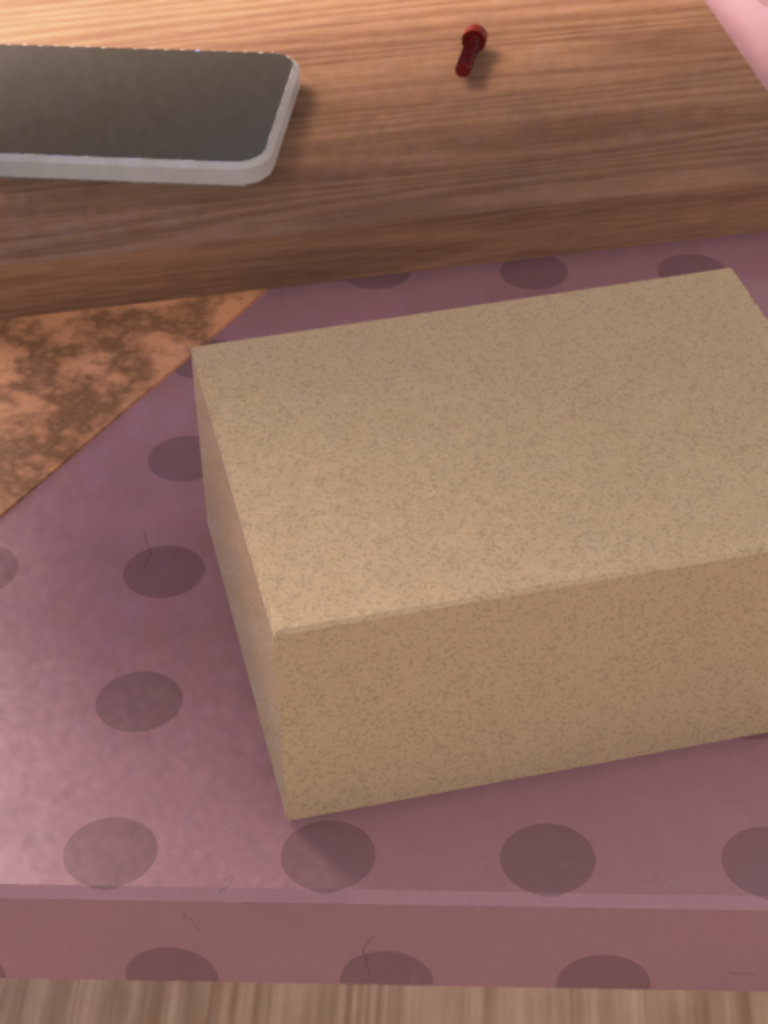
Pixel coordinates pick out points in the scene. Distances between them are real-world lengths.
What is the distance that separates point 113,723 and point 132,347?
0.146 meters

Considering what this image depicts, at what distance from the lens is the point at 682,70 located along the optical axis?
0.664 m

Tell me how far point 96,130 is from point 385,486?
0.741 feet

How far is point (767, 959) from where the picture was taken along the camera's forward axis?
0.432 metres

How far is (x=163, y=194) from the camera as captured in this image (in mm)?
611

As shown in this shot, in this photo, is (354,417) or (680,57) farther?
(680,57)

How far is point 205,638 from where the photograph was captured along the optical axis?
1.600ft

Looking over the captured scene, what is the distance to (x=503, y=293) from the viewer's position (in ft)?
1.965

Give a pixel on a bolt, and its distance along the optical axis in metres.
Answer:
[470,48], 0.666 metres

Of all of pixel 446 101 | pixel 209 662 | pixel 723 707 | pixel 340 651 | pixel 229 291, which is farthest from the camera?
pixel 446 101

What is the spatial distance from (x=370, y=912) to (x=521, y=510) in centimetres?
8.7

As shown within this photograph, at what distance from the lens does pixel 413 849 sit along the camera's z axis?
0.435 m

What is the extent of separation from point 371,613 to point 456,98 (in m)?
0.282

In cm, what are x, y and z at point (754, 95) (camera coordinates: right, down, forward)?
(11.3, -12.7, 64.9)

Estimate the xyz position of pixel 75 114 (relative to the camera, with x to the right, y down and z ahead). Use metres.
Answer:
(-0.092, -0.118, 0.633)

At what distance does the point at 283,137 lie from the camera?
636 mm

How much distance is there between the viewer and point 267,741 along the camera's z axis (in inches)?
17.97

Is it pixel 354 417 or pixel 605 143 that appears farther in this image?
pixel 605 143
